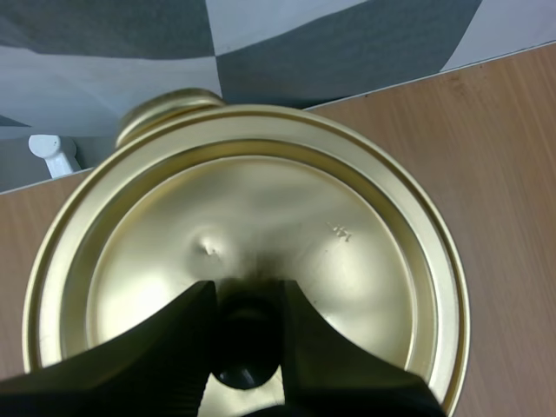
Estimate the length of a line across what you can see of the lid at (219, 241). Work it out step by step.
Physical size ≈ 16.7 cm
Opposite edges: (53, 224), (461, 266)
Apparent size = √((461 - 53)² + (266 - 224)²) = 410 px
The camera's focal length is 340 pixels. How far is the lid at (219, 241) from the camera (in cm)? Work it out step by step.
Depth = focal length · physical size / apparent size = 340 · 16.7 / 410 = 13.8 cm
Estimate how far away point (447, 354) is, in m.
0.137
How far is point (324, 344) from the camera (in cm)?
7.4
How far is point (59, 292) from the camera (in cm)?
13.3
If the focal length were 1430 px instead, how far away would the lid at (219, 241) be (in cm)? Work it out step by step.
Depth = focal length · physical size / apparent size = 1430 · 16.7 / 410 = 58.2 cm
